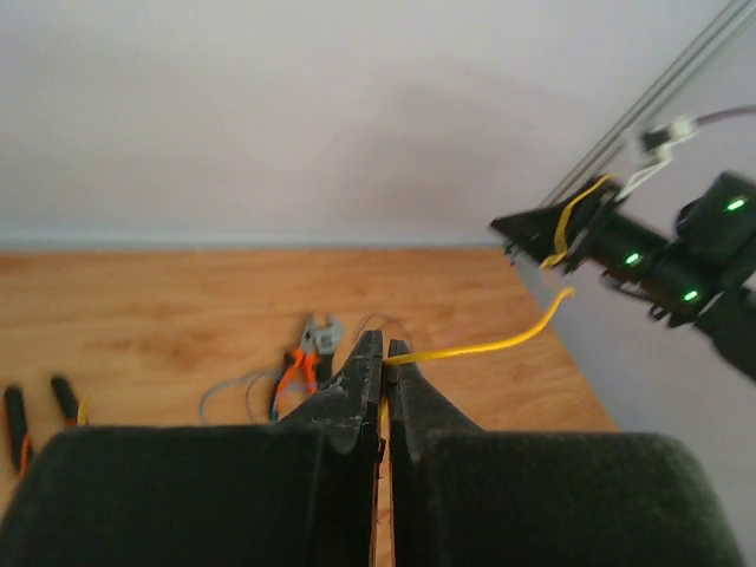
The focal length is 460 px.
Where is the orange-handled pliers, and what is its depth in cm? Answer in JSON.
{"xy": [302, 359], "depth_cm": 57.6}
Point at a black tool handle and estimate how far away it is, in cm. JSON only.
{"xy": [14, 396], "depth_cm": 41.0}
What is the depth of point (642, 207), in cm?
83.1
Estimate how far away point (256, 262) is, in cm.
66.1
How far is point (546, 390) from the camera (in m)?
0.78
